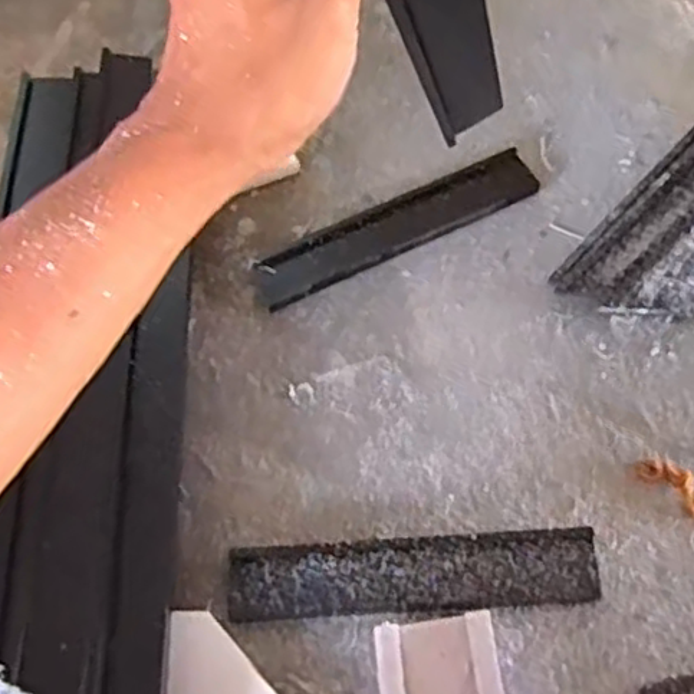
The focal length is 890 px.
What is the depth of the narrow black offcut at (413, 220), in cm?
77.0
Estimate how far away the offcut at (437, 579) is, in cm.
61.1
